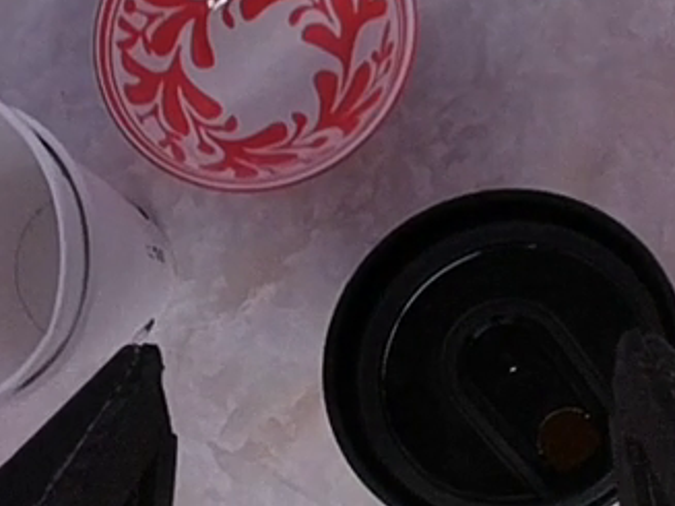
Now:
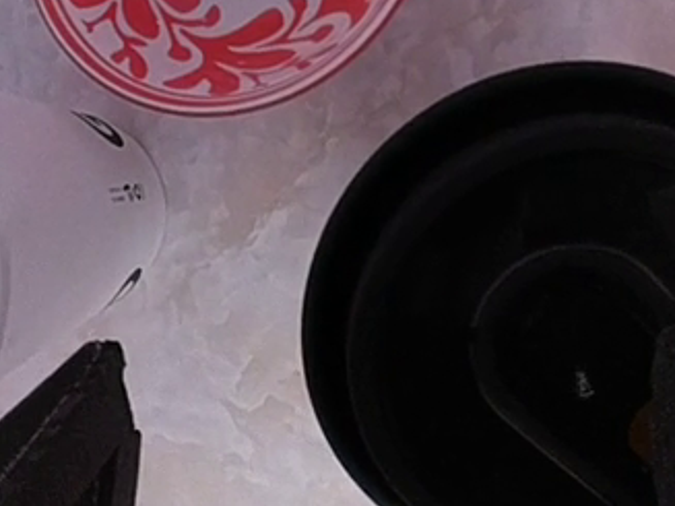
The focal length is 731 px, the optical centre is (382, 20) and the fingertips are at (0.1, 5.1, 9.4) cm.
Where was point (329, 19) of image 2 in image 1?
[324, 132]
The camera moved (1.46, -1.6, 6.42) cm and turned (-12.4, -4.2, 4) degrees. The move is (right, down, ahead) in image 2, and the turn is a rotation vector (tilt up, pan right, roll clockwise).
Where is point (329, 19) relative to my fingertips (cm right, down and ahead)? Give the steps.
Same point in image 1: (324, 132)
Lens distortion: small
Corrected for the turn = (324, 132) rotated by (12.4, 4.2, -4) degrees = (381, -25)
Parallax in x = 381 − 329 = 52 px
Pixels from centre = 381 − 382 = -1 px
Depth = (focal length × move right − pixels from centre × move ahead) ÷ parallax = (731 × 1.46 − (-1) × 6.42) ÷ 52 = (1067.26 − (-6.42)) ÷ 52 = 1073.68 ÷ 52 = 20.6 cm
Right of the camera = (x − centre x) × depth ÷ focal length = (329 − 382) × 20.6 ÷ 731 = -1.5 cm
Down from the camera = (y − centre y) × depth ÷ focal length = (19 − 20) × 20.6 ÷ 731 = 0.0 cm
Offset = (right, down, depth) − fingertips = (-1.5, 0.0, 20.6) − (0.1, 5.1, 9.4) = (-1.6, -5.1, 11.2) cm
Between the fingers? no
